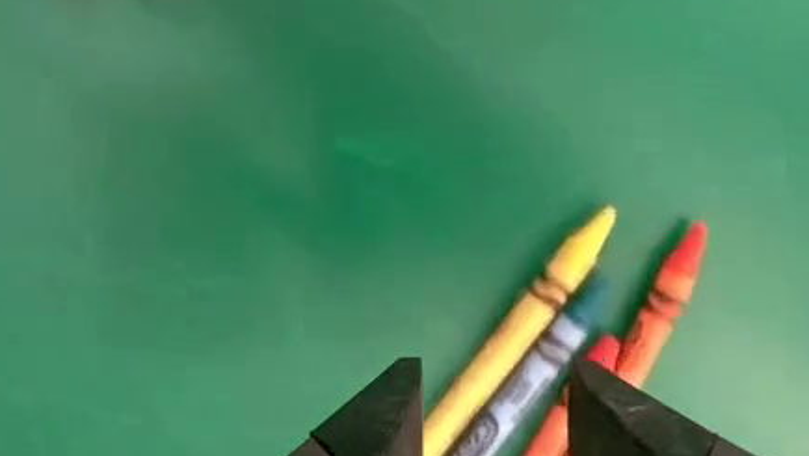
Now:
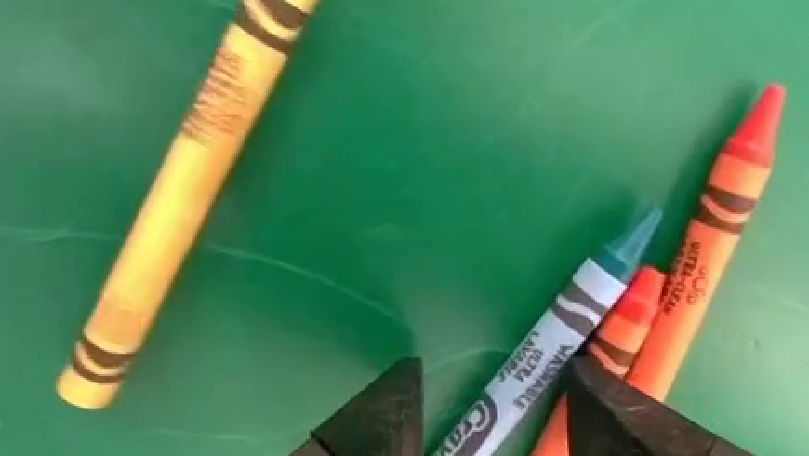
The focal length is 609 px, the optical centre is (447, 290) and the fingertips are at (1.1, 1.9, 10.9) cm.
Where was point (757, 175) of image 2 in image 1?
[685, 284]
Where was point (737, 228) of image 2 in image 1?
[671, 320]
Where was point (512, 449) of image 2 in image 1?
out of view
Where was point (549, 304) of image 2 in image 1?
[533, 344]
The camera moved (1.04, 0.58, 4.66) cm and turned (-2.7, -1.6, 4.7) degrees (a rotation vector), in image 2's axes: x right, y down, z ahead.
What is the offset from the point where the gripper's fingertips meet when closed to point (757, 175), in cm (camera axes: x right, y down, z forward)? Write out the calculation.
Same point in image 1: (685, 284)
Lens distortion: small
Corrected for the turn = (685, 284) rotated by (2.7, 1.6, -4.7) degrees = (703, 235)
Disparity in y = 235 - 175 = 60 px
Pixels from centre = 235 - 290 = -55 px
Depth = (focal length * move down - pixels from centre * move ahead) / disparity = (609 * 0.58 - (-55) * 4.66) / 60 = (353.22 - (-256.3)) / 60 = 609.52 / 60 = 10.2 cm
Right of the camera = (x - centre x) * depth / focal length = (757 - 447) * 10.2 / 609 = 5.2 cm
Down from the camera = (y - centre y) * depth / focal length = (175 - 290) * 10.2 / 609 = -1.9 cm
Offset = (right, down, depth) - fingertips = (5.2, -1.9, 10.2) - (1.1, 1.9, 10.9) = (4.1, -3.8, -0.7) cm
Would closing now pinch that exact spot? no
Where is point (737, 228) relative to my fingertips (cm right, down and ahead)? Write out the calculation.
Same point in image 1: (671, 320)
Lens distortion: small
Corrected for the turn = (671, 320) rotated by (2.7, 1.6, -4.7) degrees = (691, 272)
Disparity in x = 691 - 737 = -46 px
Pixels from centre = 691 - 447 = 244 px
Depth = (focal length * move right - pixels from centre * move ahead) / disparity = (609 * 1.04 - 244 * 4.66) / (-46) = (633.36 - 1137.04) / (-46) = -503.68 / (-46) = 10.9 cm
Right of the camera = (x - centre x) * depth / focal length = (737 - 447) * 10.9 / 609 = 5.2 cm
Down from the camera = (y - centre y) * depth / focal length = (228 - 290) * 10.9 / 609 = -1.1 cm
Offset = (right, down, depth) - fingertips = (5.2, -1.1, 10.9) - (1.1, 1.9, 10.9) = (4.1, -3.0, 0.0) cm
Would closing now pinch that exact spot? no
